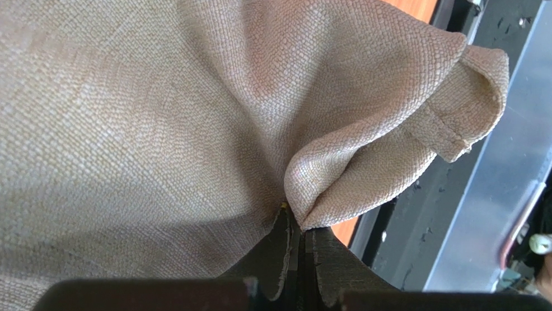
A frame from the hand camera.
Pick the farther one: the cloth @ 151,105 or the spot at pixel 537,131.
Answer:
The spot at pixel 537,131 lies farther out.
The spot at pixel 134,62 or the spot at pixel 410,268, which one's closer?
Answer:
That's the spot at pixel 134,62.
What is the distance between the camera and the spot at pixel 83,49? No need to be exact.
Answer:
Somewhere near 3 inches.
Guess how far the spot at pixel 459,42 is from the lens. No need to be exact.
Answer:
Somewhere near 3 inches.
